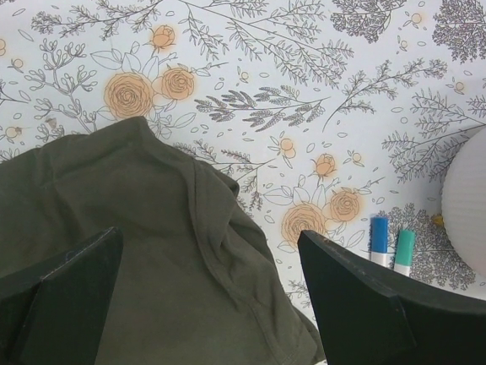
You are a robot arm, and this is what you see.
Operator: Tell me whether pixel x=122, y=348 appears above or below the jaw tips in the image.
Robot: Below
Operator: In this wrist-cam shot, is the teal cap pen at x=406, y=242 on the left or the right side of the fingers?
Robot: Right
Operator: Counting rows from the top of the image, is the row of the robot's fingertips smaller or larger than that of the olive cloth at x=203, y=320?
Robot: Smaller
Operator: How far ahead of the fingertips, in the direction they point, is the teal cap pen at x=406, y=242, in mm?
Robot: 71 millimetres
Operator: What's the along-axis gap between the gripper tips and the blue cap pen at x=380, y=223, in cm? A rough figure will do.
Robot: 8 centimetres
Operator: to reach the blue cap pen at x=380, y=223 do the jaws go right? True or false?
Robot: True
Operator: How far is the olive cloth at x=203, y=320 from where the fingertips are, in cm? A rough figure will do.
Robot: 13 centimetres
